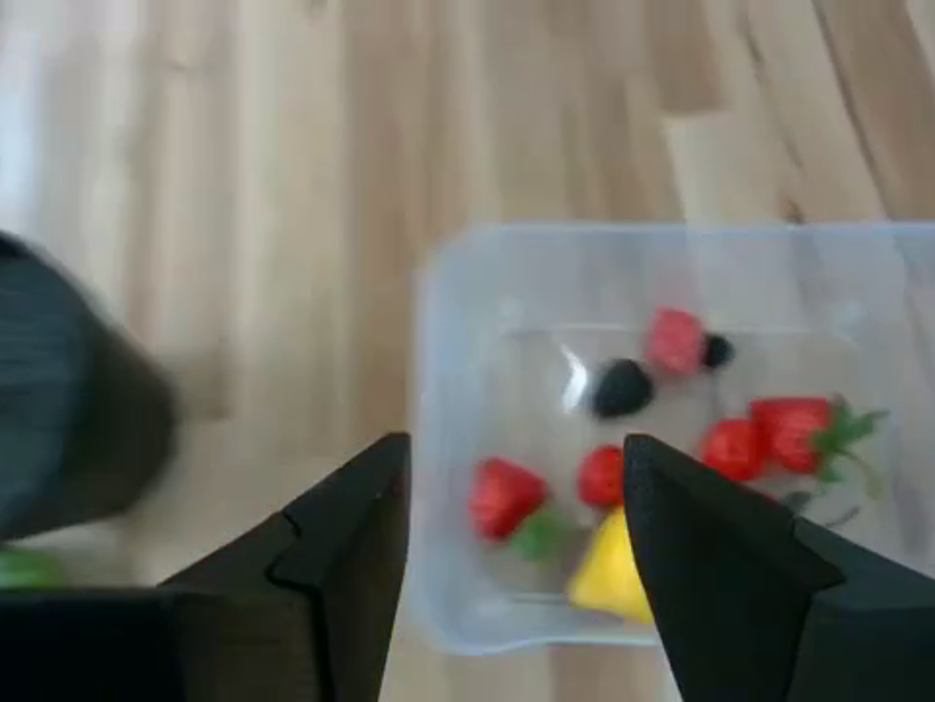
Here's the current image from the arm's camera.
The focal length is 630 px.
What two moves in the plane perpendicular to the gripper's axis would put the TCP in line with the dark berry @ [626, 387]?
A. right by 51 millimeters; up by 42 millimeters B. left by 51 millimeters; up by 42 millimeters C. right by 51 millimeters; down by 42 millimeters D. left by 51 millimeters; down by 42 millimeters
C.
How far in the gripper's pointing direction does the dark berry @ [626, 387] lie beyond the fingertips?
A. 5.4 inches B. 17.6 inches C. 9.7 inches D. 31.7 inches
A.
